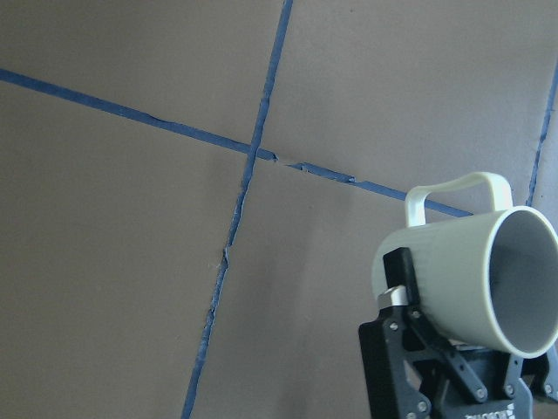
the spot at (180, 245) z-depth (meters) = 0.409
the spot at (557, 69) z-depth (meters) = 0.565
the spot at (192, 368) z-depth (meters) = 0.417
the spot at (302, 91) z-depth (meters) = 0.444
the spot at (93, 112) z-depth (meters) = 0.378
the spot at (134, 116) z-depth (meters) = 0.390
